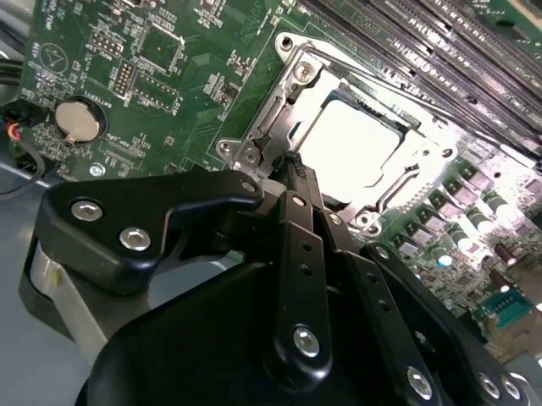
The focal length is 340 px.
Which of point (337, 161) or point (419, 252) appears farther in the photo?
point (419, 252)

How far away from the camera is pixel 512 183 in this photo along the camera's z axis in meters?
0.174

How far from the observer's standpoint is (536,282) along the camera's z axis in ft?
0.617

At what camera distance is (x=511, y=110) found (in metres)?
0.152

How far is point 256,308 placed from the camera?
0.077 meters

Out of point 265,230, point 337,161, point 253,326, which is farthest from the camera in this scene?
point 337,161

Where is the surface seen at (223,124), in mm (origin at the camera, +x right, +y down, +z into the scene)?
(-23, -37, 162)

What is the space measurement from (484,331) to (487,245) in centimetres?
6.1

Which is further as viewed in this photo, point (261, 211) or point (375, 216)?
point (375, 216)

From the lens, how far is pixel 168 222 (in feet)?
0.284

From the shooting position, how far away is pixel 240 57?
14.6cm

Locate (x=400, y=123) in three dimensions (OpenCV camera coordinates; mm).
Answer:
(60, -35, 155)

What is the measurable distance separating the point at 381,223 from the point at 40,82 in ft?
0.612

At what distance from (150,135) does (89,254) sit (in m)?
0.110

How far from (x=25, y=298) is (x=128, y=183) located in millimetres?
38

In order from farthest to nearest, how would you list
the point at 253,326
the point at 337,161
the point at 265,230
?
the point at 337,161, the point at 265,230, the point at 253,326

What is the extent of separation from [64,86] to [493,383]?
0.194 meters

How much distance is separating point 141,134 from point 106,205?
0.320 feet

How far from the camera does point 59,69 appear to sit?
0.495 ft

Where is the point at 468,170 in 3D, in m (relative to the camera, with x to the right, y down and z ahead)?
(0.101, -0.015, 0.169)

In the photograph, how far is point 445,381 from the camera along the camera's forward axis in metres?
0.086

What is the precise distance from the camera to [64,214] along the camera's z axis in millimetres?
71
